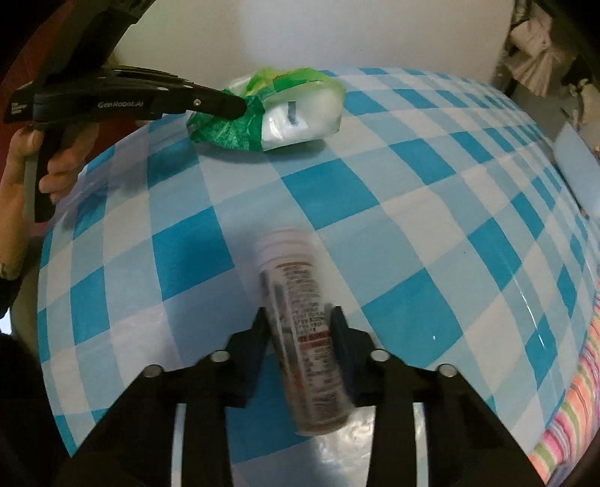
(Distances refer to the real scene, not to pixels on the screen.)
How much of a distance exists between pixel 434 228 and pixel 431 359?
0.09m

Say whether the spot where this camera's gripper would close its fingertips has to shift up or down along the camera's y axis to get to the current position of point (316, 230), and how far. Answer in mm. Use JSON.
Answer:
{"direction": "up", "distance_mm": 52}

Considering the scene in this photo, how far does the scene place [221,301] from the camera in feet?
0.41

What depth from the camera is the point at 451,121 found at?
0.706 ft

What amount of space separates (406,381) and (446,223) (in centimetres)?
12.9

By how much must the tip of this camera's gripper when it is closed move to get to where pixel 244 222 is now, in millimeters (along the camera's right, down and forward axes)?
(-37, -58, 16)

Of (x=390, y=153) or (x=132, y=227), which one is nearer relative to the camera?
(x=132, y=227)

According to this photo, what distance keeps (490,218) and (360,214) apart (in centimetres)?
12.7

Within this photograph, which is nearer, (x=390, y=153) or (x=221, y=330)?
(x=221, y=330)

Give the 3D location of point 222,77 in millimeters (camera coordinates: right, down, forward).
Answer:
(-159, -367, 353)

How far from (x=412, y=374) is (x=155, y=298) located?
0.14m

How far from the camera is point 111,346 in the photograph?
107mm

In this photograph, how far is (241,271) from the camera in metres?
0.13

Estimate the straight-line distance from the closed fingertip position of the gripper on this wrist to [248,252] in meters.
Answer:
0.05

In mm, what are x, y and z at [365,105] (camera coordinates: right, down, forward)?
(74, -169, 214)

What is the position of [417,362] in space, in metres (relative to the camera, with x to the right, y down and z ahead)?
(0.066, 0.060, 0.107)

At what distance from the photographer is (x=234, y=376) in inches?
2.82

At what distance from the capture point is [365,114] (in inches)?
8.02

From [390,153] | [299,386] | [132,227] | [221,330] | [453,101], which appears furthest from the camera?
[453,101]

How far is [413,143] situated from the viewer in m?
0.18

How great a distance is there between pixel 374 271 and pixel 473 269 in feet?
0.26

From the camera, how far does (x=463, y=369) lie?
10.2cm

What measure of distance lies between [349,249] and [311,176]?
63 millimetres

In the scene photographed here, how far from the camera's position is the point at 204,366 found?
0.07 m

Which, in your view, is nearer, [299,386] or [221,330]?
[299,386]

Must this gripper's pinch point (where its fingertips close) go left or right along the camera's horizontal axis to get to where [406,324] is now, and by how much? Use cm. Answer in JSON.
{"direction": "right", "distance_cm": 5.9}

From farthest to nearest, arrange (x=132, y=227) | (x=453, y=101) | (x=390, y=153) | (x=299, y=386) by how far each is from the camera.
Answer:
(x=453, y=101)
(x=390, y=153)
(x=132, y=227)
(x=299, y=386)
